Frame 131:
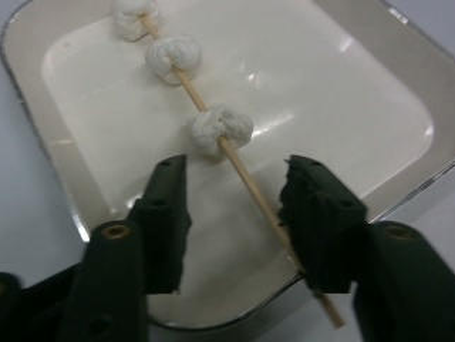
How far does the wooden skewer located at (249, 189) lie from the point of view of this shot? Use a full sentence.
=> The z-distance from the camera to the wooden skewer located at (249, 189) is 3.7 inches.
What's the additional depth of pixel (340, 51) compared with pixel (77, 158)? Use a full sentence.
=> The difference in camera distance, pixel (340, 51) minus pixel (77, 158), is 1.3 inches.
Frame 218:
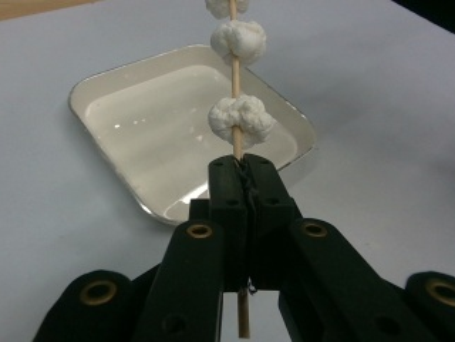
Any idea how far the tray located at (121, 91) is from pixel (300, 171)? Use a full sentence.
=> As the crow flies, the tray located at (121, 91) to pixel (300, 171) is 6.4 inches.
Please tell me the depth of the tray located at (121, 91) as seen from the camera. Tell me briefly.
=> The tray located at (121, 91) sits 10.1 inches from the camera.
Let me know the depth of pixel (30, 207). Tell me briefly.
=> Measured from the camera, pixel (30, 207) is 7.3 inches away.
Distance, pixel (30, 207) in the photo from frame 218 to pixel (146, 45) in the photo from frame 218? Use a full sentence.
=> The segment joining pixel (30, 207) in the photo from frame 218 and pixel (146, 45) in the photo from frame 218 has a length of 7.7 inches.
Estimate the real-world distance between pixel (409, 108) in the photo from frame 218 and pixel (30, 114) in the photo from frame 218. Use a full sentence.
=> The direct distance between pixel (409, 108) in the photo from frame 218 and pixel (30, 114) in the photo from frame 218 works out to 13.5 inches.
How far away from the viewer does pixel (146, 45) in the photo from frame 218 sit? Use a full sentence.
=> Pixel (146, 45) in the photo from frame 218 appears at a camera distance of 12.0 inches.
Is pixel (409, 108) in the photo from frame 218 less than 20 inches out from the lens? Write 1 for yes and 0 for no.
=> 1
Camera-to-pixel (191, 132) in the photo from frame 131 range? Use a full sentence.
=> Pixel (191, 132) in the photo from frame 131 appears at a camera distance of 4.3 inches.
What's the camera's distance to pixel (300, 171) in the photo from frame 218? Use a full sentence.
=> Pixel (300, 171) in the photo from frame 218 lies at roughly 9.5 inches from the camera.
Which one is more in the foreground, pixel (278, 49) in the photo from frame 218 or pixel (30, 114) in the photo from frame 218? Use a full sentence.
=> Out of pixel (278, 49) in the photo from frame 218 and pixel (30, 114) in the photo from frame 218, closest to the camera is pixel (30, 114) in the photo from frame 218.
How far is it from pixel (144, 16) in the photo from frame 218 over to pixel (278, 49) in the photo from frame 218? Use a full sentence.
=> The direct distance between pixel (144, 16) in the photo from frame 218 and pixel (278, 49) in the photo from frame 218 works out to 6.0 inches.
